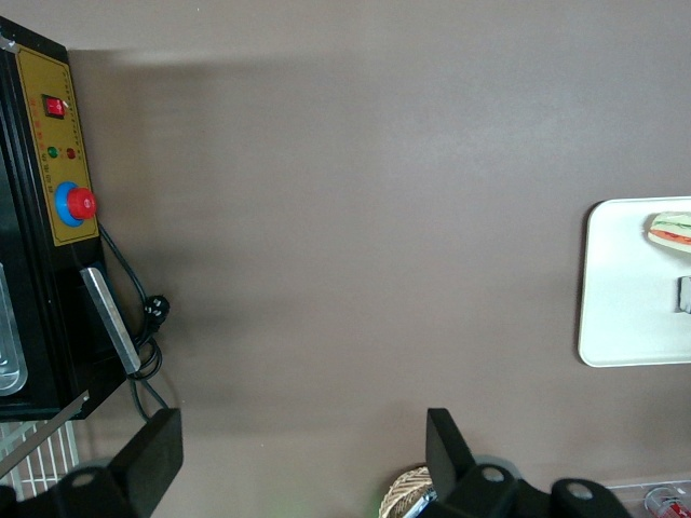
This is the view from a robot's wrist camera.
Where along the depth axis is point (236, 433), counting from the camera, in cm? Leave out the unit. 66.9
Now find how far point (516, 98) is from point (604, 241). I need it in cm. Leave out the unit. 24.4
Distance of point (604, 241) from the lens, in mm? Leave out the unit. 610
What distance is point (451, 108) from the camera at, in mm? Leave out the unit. 572
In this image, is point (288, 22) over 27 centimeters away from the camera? yes
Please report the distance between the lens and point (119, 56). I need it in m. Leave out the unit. 0.551
